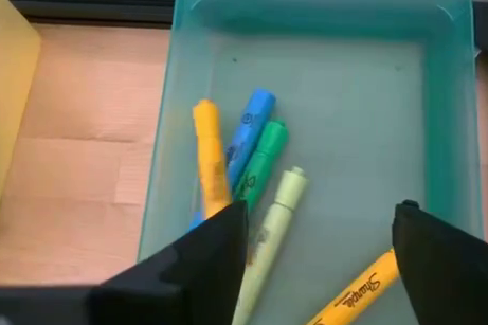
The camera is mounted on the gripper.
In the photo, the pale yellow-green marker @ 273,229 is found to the left of the gripper.
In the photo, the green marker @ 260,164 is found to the left of the gripper.
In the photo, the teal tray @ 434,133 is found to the right of the gripper.
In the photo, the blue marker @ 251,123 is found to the left of the gripper.
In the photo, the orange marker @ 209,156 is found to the left of the gripper.
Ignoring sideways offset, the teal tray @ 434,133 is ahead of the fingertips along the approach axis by 125 millimetres.
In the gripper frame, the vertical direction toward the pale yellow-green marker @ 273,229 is down.
